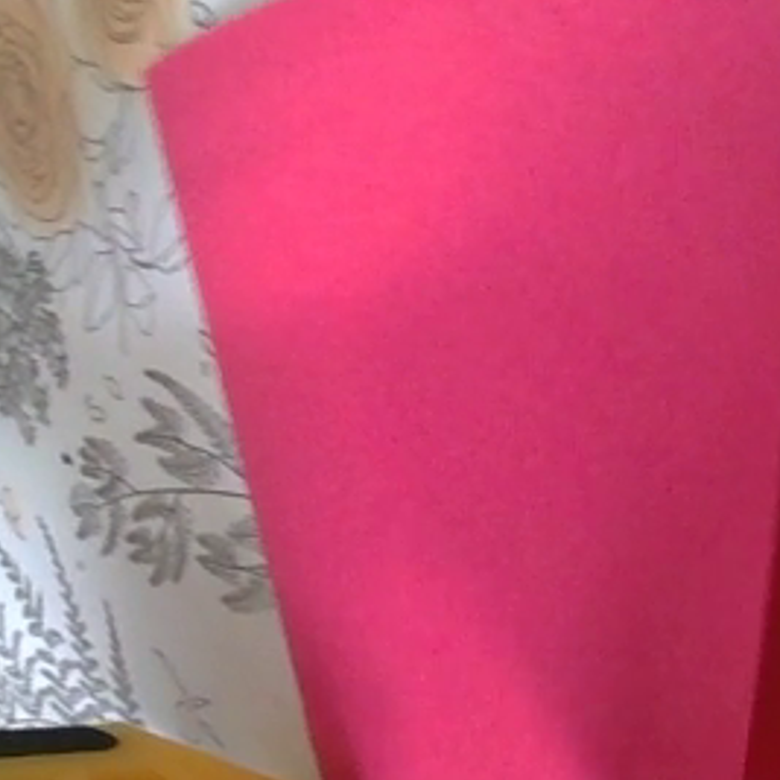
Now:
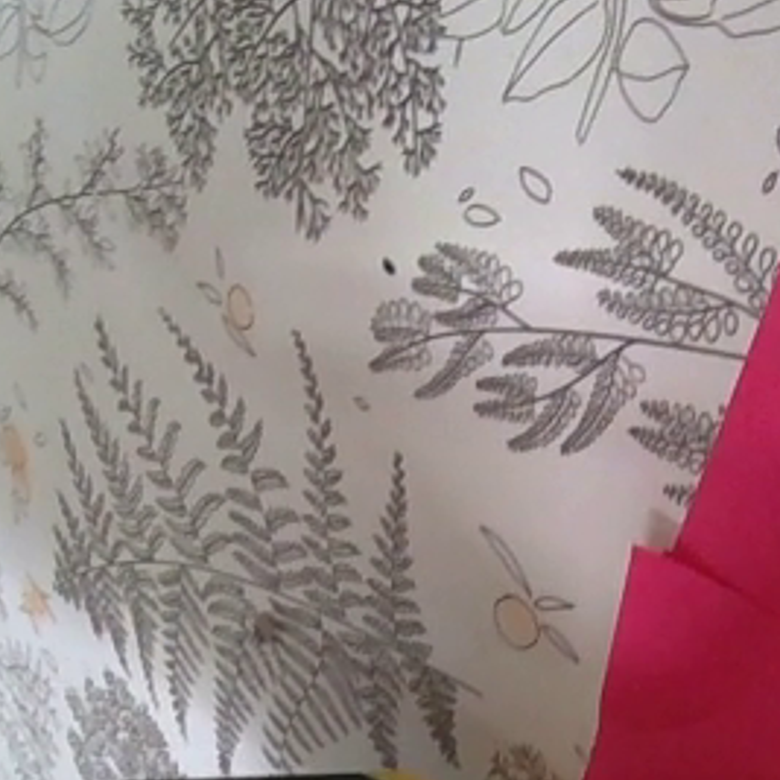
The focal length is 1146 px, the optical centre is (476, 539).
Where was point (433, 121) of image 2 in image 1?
[62, 350]
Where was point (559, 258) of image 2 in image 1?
[136, 438]
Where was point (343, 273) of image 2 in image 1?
[49, 468]
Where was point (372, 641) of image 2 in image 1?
hidden
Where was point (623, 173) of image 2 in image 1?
[147, 373]
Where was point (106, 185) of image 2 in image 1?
out of view
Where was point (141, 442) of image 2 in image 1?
out of view
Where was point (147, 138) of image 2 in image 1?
out of view
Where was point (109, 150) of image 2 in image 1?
out of view
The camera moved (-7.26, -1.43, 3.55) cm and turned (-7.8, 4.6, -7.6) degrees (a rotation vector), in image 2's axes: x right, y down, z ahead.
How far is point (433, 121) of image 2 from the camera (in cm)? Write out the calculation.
In image 1: (62, 350)
Lens distortion: small
Without the rotation = (62, 350) rotated by (7.8, -4.6, 7.6) degrees = (-21, 112)
Shift in x = -21 - 433 = -454 px
Pixels from centre = -21 - 476 = -497 px
Depth = (focal length × move right - pixels from centre × move ahead) / shift = (1146 × (-7.26) - (-497) × 3.55) / (-454) = (-8319.96 - (-1764.35)) / (-454) = -6555.61 / (-454) = 14.4 cm
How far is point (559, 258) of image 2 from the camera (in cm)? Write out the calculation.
In image 1: (136, 438)
Lens distortion: small
Without the rotation = (136, 438) rotated by (7.8, -4.6, 7.6) degrees = (52, 220)
Shift in x = 52 - 559 = -507 px
Pixels from centre = 52 - 476 = -424 px
Depth = (focal length × move right - pixels from centre × move ahead) / shift = (1146 × (-7.26) - (-424) × 3.55) / (-507) = (-8319.96 - (-1505.2)) / (-507) = -6814.76 / (-507) = 13.4 cm
